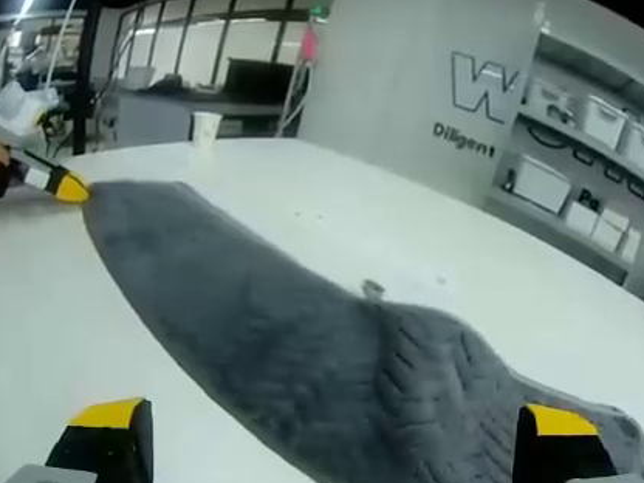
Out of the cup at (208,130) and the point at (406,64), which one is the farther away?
The point at (406,64).
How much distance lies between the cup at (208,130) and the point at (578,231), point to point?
2.16 meters.
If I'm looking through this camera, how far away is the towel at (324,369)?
0.22 meters.
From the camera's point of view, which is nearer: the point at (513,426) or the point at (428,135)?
The point at (513,426).
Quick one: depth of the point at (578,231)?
1.66 meters.
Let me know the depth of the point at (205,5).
3.89 meters.
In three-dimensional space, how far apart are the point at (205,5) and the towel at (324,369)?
5.57 meters.
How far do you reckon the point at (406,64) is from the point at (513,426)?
2.75 meters.
